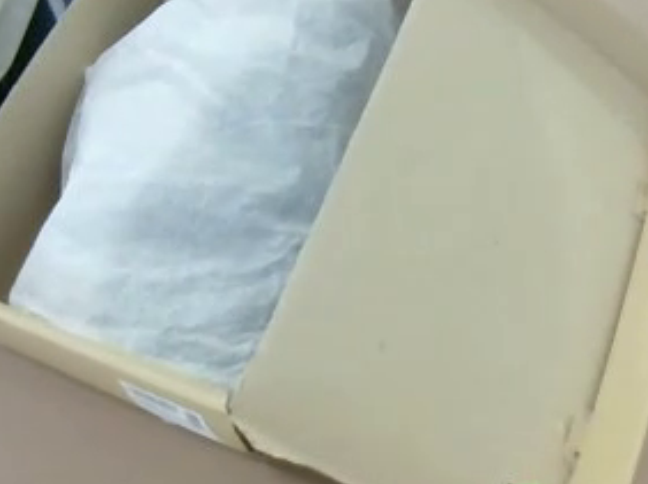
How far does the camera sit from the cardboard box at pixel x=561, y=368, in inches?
19
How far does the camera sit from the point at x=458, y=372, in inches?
17
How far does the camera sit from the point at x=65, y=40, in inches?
20
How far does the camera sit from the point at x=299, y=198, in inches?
19
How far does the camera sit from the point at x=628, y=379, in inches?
19
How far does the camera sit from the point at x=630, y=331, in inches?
20
